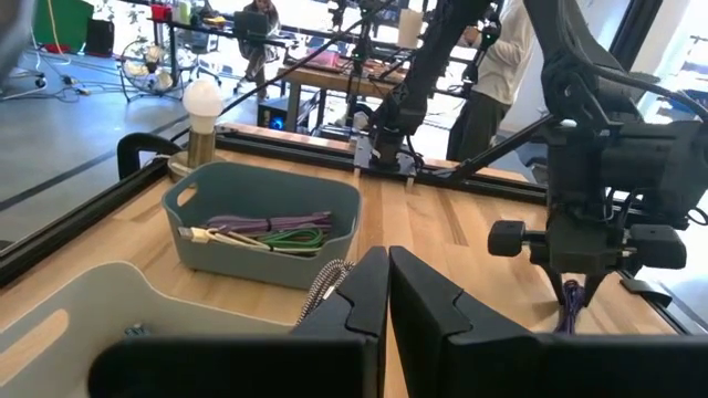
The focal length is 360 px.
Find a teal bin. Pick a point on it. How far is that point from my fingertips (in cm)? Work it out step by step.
Where the fingertips would meet: pixel (389, 265), depth ≈ 11.0 cm
Teal bin: pixel (247, 191), depth ≈ 48.2 cm
Forward = object depth − fingertip depth = 48.2 − 11.0 = 37.2 cm
Right of the fingertips ≈ -15.7 cm
Down from the fingertips ≈ -3.4 cm
Distance = √(forward² + right² + down²) = √(37.2² + (-15.7)² + (-3.4)²) = 40.5 cm
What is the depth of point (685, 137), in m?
0.295
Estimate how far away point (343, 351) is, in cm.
3.5
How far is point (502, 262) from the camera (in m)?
0.518
